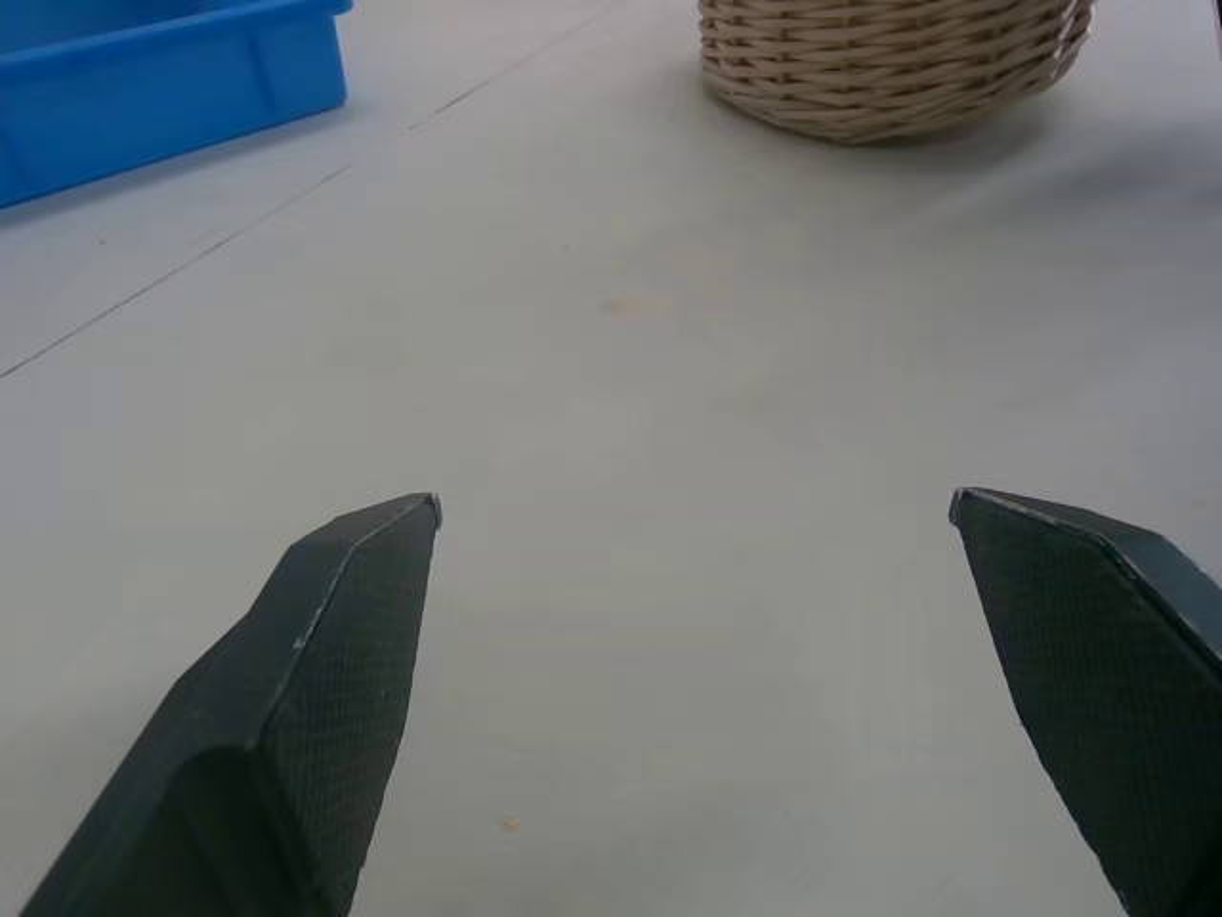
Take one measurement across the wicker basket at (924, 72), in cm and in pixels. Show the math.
Real size: about 17.4 cm
Opposite edges: (703, 72), (1064, 72)
Apparent size = 1064 - 703 = 361 px
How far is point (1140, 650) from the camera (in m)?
0.066
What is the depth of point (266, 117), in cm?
39.8
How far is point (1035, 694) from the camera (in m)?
0.082
